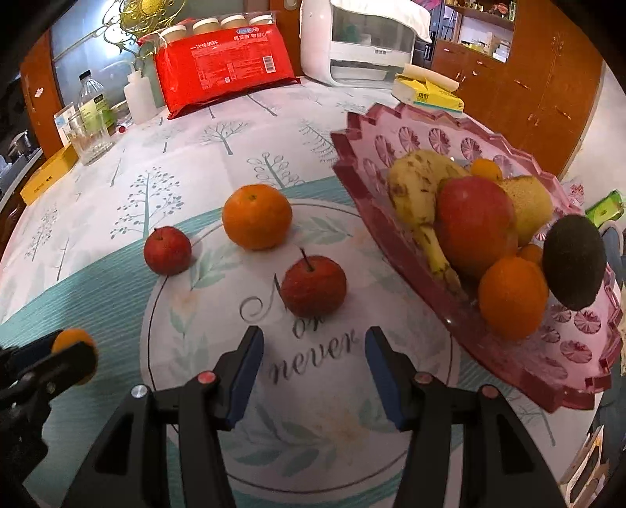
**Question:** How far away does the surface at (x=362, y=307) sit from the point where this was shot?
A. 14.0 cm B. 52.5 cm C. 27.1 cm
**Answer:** A. 14.0 cm

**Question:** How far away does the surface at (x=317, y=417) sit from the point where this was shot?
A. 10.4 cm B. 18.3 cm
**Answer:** A. 10.4 cm

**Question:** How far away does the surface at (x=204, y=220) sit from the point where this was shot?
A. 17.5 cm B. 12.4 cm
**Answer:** A. 17.5 cm

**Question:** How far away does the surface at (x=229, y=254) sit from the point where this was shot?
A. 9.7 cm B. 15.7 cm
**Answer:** B. 15.7 cm

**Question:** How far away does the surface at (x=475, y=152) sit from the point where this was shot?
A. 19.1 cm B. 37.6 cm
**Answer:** A. 19.1 cm

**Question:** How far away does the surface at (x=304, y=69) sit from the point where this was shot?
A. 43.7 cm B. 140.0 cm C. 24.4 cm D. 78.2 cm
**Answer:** A. 43.7 cm

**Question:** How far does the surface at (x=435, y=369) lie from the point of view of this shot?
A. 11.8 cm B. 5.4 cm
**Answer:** A. 11.8 cm

